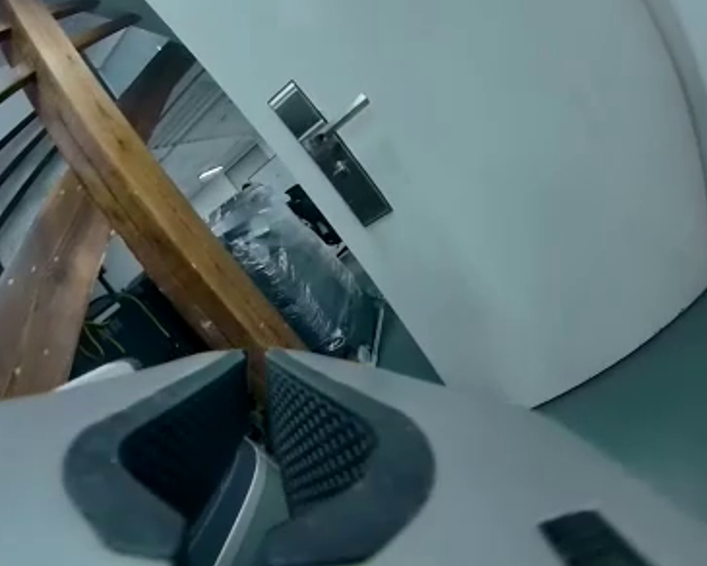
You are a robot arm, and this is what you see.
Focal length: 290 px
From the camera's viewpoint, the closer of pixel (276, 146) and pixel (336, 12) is pixel (336, 12).
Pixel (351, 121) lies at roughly 532mm from the camera.
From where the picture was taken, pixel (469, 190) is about 604mm away.
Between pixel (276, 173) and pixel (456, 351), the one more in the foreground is pixel (456, 351).
